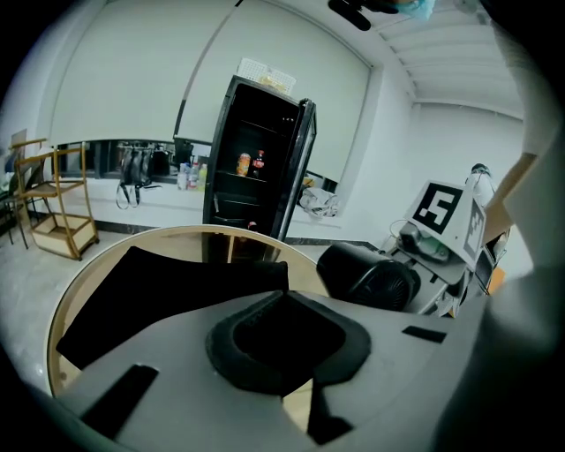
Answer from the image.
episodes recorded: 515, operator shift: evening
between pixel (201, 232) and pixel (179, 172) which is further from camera pixel (179, 172)
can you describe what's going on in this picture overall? it's a fisheye view of a white room, with a gripper in the foreground over a round light-coloured table. a tall black fridge-like cabinet stands open at the back with a few drinks inside, in front of windows with pale blinds. there's a wooden cart on the left and a white box with a black square marker on the right.
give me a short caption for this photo a gripper's wide-angle view of a room with pale blinds and a round table.
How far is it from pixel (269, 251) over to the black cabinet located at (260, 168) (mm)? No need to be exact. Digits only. 493
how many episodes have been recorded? 515 episodes
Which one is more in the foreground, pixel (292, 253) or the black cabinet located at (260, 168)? pixel (292, 253)
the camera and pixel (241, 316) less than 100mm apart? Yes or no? yes
